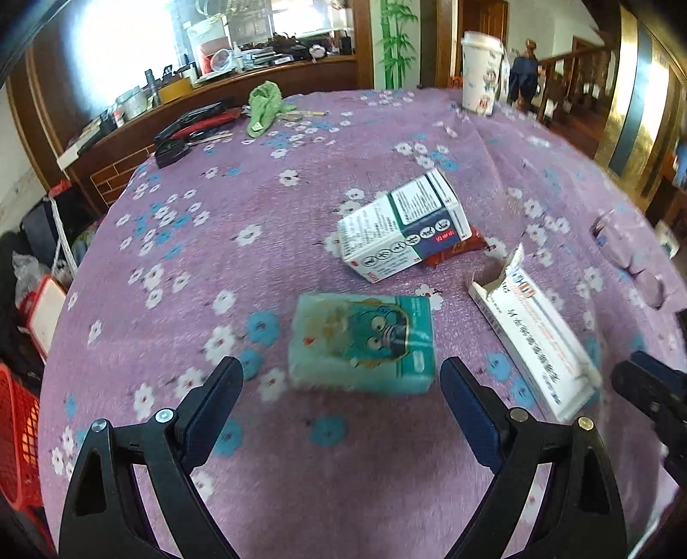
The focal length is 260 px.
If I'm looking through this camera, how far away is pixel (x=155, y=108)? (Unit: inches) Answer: About 19.8 in from the camera.
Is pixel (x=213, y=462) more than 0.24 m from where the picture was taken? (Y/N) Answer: N.
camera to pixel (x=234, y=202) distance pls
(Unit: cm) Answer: The camera is 25.4 cm from pixel (x=234, y=202).
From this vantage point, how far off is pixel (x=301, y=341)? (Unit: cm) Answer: Approximately 13.8 cm.
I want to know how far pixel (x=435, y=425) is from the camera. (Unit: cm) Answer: About 12.3 cm.
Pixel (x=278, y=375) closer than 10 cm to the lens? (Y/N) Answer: N.
